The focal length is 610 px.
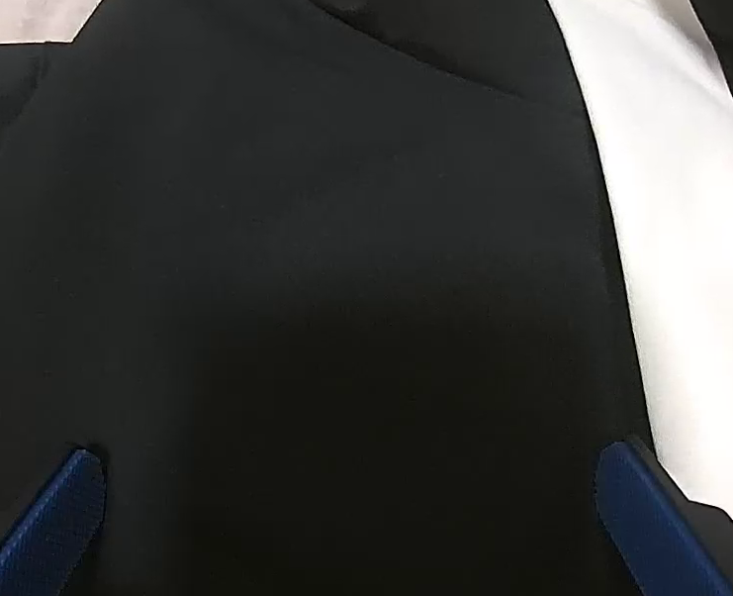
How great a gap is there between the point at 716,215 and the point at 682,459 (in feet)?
0.174

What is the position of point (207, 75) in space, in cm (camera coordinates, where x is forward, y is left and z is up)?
(11.8, 3.3, 4.6)

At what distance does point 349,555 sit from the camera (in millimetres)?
94

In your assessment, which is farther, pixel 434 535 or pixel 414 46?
pixel 414 46

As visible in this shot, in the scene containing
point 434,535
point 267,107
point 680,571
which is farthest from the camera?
point 267,107

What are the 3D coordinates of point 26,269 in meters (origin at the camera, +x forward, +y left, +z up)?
(0.104, 0.066, 0.005)

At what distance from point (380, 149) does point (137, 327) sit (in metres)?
0.056

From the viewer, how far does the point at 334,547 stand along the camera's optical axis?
9.4 centimetres

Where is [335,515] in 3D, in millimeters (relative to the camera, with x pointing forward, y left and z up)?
(96, 5, -36)

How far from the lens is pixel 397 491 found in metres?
0.097

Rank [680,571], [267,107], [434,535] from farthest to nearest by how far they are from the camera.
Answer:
[267,107] > [434,535] > [680,571]

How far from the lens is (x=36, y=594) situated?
75 millimetres

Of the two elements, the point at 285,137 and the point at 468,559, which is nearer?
the point at 468,559

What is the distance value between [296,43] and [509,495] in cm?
10.0

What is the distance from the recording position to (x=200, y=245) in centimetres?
10.9

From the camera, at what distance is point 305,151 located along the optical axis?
0.113 m

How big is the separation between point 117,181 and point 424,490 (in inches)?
3.19

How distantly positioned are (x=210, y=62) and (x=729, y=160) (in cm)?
11.8

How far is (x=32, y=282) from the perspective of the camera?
104 mm

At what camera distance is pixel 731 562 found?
0.222 ft

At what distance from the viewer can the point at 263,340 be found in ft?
0.343

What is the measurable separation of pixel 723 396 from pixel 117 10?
0.156 metres
